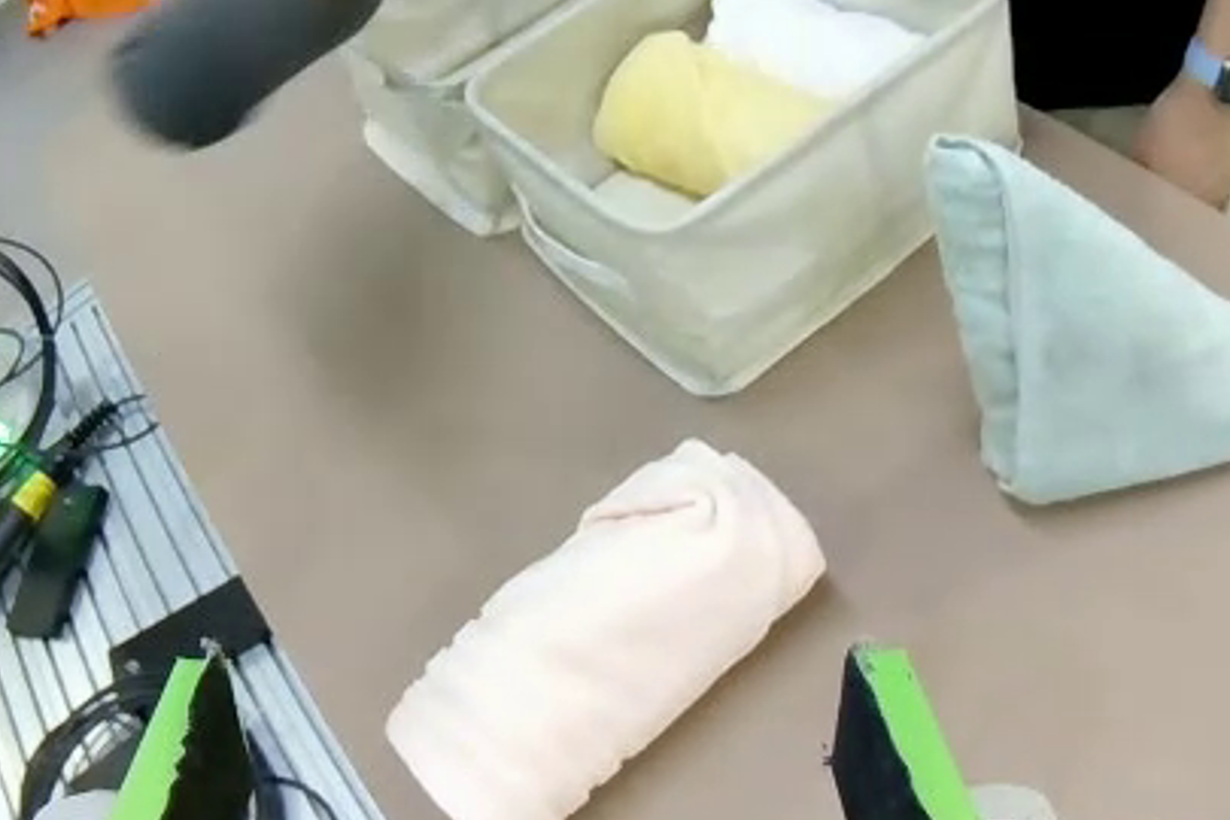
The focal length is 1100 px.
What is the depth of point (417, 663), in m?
0.585
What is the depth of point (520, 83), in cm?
69.1
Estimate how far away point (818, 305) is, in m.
0.619
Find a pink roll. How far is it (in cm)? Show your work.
Pixel: (611, 642)
Edges: (436, 803), (769, 480)
Apparent size = √((769 - 436)² + (803 - 480)²) = 464 px
Actual size ≈ 21.6 cm
Distance from the camera = focal length × actual size / apparent size = 1100 × 21.6 / 464 = 51.2 cm
